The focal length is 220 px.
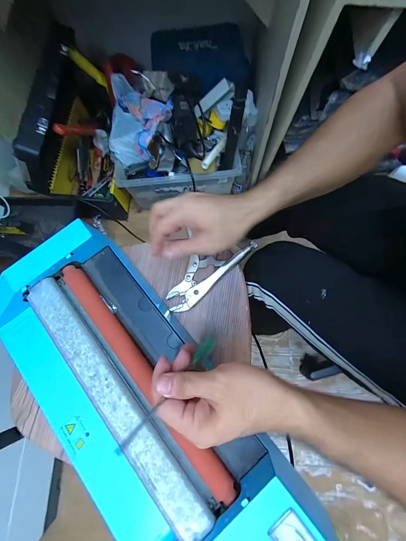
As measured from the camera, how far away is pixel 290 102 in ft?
1.738

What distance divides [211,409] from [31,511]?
35.40 inches

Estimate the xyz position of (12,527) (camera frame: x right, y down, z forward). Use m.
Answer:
(-0.519, 0.699, 0.610)

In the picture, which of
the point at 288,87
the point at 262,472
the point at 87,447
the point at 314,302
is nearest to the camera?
the point at 262,472

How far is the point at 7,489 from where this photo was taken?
655mm

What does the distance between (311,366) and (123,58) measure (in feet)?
4.508

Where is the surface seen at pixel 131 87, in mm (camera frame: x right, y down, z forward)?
(-228, -585, 715)

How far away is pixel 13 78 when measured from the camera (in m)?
0.791

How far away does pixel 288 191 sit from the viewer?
0.816 feet

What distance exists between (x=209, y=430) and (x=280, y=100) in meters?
0.651

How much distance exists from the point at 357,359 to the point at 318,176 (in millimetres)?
261

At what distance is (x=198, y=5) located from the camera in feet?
2.201

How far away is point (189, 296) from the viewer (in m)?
0.366

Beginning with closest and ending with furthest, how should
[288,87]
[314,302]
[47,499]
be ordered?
1. [314,302]
2. [288,87]
3. [47,499]

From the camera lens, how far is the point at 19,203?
0.772 metres

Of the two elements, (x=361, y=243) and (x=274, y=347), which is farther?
(x=274, y=347)

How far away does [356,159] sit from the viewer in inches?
9.96

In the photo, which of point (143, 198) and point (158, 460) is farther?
point (143, 198)

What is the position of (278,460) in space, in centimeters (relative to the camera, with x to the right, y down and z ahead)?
(8.3, 20.9, 24.7)

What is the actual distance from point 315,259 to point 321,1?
0.413 metres

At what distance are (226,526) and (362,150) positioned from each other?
415mm

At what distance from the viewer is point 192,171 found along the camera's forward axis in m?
0.674
